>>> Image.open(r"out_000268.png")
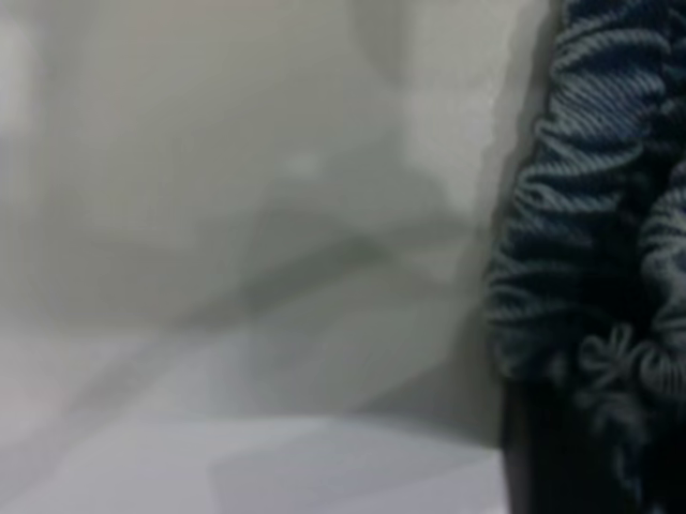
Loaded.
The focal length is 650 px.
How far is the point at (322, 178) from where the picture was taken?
Approximately 178 mm.

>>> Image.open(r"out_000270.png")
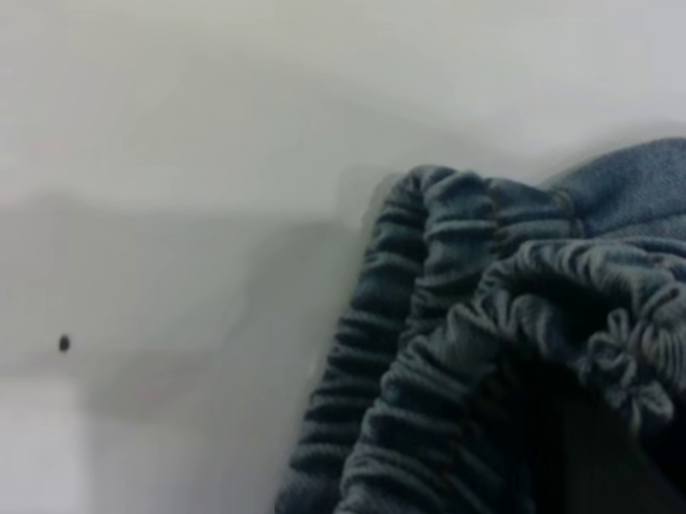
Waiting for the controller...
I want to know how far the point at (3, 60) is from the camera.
Approximately 209 mm.

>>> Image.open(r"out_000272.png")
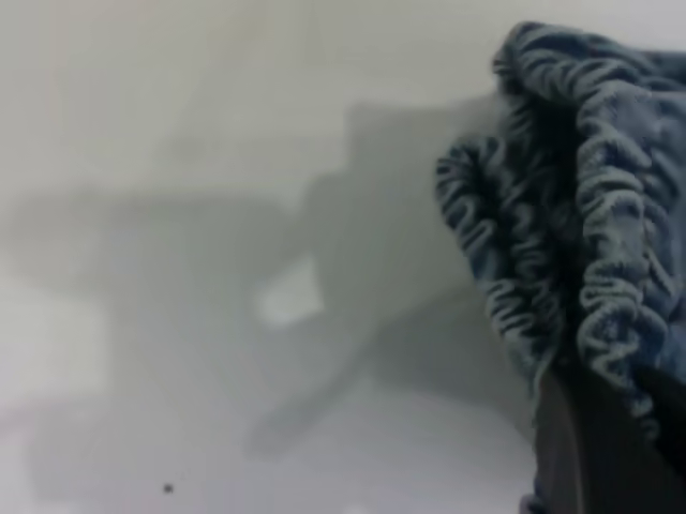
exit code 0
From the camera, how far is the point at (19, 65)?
Approximately 291 mm.

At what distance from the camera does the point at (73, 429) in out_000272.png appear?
Approximately 271 mm.

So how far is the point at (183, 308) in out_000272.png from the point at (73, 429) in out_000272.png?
Approximately 65 mm.

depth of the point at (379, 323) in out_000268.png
Approximately 193 mm.

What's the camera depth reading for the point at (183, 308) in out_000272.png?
Approximately 287 mm.

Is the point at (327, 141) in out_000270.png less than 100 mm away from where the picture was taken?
No.

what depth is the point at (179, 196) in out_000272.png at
Approximately 295 mm.

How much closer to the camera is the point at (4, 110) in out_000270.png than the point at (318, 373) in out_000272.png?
86 mm.

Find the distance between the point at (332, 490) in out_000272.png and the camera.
Approximately 285 mm.

